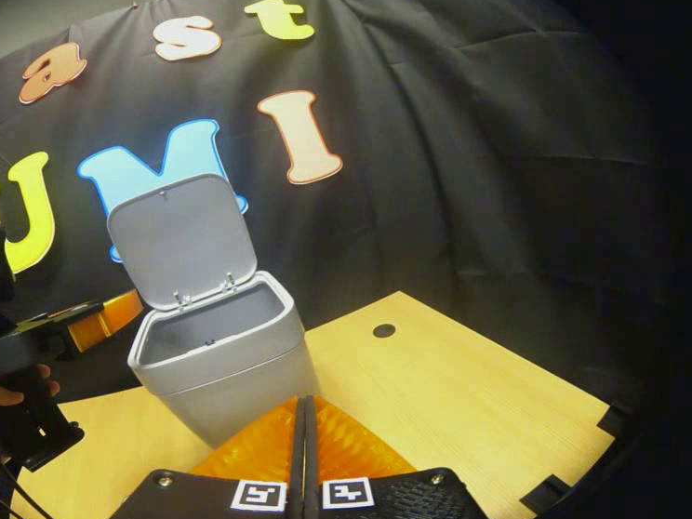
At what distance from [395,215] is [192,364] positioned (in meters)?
0.73

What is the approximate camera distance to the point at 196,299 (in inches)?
15.05

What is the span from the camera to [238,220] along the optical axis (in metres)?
0.39

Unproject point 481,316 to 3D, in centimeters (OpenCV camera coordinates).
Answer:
(43.7, 19.9, 86.0)

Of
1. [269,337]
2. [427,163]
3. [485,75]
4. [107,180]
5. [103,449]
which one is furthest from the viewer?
[427,163]

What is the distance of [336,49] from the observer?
2.292 ft

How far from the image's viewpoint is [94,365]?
0.51 meters

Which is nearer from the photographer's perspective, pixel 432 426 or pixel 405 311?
pixel 432 426

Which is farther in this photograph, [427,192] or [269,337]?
[427,192]

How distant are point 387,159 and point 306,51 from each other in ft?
1.49

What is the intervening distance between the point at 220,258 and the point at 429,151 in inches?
28.33

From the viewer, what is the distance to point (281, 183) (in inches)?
27.68

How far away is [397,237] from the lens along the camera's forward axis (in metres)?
0.86

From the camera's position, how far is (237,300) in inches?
15.98

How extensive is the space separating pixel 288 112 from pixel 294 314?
25.39 inches

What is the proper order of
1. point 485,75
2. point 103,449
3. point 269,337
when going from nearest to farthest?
point 269,337 → point 103,449 → point 485,75

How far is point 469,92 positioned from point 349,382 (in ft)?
2.77

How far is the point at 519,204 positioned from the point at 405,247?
0.37 metres

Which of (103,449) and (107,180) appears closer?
(103,449)

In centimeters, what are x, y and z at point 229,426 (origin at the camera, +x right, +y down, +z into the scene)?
(-13.6, 23.1, 28.6)

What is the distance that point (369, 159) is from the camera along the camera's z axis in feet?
2.62

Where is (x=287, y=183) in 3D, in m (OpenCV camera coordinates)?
(-0.141, -0.217, 0.711)

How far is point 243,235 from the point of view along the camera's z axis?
0.40m
